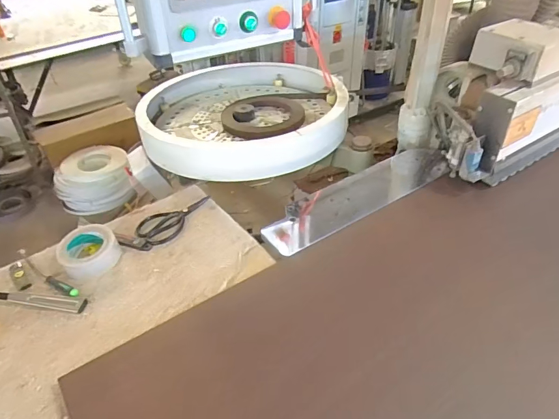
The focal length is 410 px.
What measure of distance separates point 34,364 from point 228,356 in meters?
0.339

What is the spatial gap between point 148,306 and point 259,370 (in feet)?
0.895

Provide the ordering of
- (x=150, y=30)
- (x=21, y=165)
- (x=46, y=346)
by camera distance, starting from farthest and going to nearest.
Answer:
(x=21, y=165) → (x=150, y=30) → (x=46, y=346)

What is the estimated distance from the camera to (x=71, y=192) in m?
2.339

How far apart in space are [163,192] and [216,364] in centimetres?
72.4

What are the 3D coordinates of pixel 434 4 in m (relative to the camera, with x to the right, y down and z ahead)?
(0.348, -0.463, 0.927)

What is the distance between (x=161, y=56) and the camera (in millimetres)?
873

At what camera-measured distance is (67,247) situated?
85.8 cm

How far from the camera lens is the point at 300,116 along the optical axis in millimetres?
1322

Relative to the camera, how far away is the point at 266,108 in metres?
1.388

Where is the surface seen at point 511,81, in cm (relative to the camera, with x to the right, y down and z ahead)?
(51.4, -28.3, 91.1)

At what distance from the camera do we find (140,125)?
3.827 ft

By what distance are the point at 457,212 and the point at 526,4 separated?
645 mm

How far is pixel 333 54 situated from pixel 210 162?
1.750 m

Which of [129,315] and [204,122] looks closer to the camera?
[129,315]

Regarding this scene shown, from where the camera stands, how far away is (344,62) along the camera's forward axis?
266.2cm

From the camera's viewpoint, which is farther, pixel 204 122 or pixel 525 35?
pixel 204 122

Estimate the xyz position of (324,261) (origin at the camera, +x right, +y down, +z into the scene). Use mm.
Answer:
(88, 100, 799)

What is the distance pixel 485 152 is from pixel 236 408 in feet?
2.473

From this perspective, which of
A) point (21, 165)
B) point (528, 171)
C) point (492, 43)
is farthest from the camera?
point (21, 165)

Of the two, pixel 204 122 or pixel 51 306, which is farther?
pixel 204 122

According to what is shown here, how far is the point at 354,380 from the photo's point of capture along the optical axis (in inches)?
24.54

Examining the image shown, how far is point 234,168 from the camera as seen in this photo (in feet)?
3.784
